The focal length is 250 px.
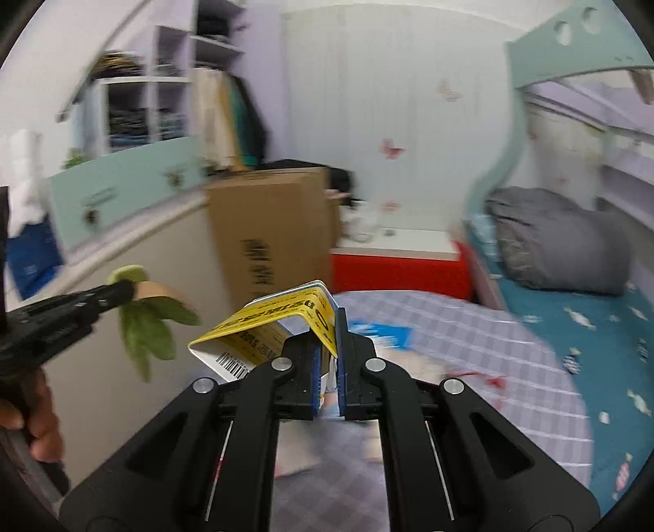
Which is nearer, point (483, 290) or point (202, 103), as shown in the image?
point (202, 103)

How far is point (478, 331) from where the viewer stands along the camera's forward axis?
1.108 ft

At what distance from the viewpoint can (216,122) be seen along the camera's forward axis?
976mm

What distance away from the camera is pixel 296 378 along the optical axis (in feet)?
0.247

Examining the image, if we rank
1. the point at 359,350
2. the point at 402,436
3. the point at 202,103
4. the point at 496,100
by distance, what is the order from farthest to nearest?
the point at 496,100, the point at 202,103, the point at 359,350, the point at 402,436

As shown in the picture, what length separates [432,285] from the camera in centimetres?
125.3

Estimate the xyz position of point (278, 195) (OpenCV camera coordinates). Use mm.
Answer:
(-179, -201, 873)

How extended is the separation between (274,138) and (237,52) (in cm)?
65.7

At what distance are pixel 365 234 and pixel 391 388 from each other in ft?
4.411

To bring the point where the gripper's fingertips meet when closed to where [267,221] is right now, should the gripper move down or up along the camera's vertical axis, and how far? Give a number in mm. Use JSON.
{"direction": "up", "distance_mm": 154}

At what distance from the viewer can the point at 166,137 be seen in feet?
2.788

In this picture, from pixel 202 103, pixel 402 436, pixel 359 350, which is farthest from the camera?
pixel 202 103

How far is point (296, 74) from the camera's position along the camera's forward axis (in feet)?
4.087

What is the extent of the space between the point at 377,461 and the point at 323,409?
0.089 meters

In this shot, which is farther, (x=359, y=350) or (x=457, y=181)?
(x=457, y=181)

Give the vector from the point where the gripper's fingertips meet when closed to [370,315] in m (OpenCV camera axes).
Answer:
(0.069, 0.068, 0.274)

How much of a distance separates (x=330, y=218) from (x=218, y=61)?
49.77 inches

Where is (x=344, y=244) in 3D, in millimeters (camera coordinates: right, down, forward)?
(89, -45, 1380)

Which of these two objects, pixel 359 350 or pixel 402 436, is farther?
pixel 359 350

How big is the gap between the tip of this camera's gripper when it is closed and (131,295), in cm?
16.4

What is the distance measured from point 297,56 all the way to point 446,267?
1499 mm

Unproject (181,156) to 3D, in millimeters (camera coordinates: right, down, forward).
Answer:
(-631, -410, 893)

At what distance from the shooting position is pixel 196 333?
3.165 ft

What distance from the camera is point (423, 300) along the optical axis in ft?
1.399

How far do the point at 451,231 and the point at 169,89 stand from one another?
1.773m

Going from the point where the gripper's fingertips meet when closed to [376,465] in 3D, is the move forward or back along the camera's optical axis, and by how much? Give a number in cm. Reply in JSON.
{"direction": "forward", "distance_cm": 5.5}

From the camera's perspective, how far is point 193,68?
838 mm
